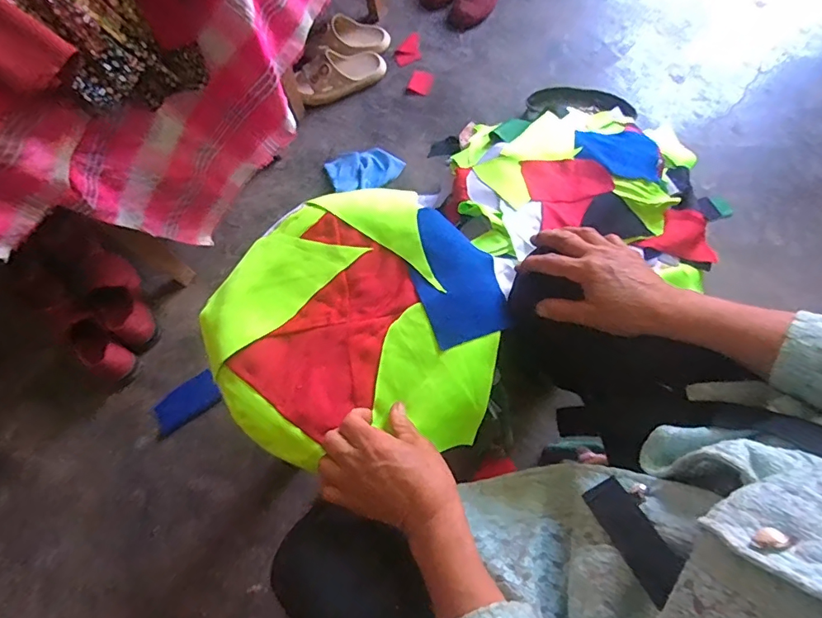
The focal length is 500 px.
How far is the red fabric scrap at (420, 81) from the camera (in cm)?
111.0
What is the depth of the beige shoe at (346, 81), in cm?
108.4
